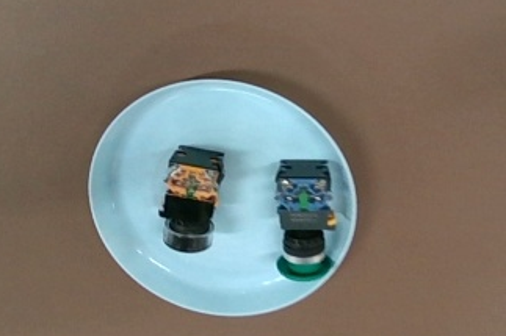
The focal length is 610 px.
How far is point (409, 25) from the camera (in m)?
0.368
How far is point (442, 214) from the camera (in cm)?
41.6
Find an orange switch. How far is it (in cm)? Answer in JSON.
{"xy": [195, 196], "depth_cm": 39.5}
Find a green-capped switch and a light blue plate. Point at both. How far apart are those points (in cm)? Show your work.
Green-capped switch: at (306, 213), depth ~ 39.2 cm
Light blue plate: at (132, 225), depth ~ 44.2 cm
Offset in the image plane ~ 12.4 cm
Depth offset = 44.2 - 39.2 = 5.0 cm
Total distance = sqrt(offset in the image plane**2 + depth offset**2) = sqrt(12.4**2 + 5.0**2) = 13.4 cm
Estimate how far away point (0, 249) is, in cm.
47.1
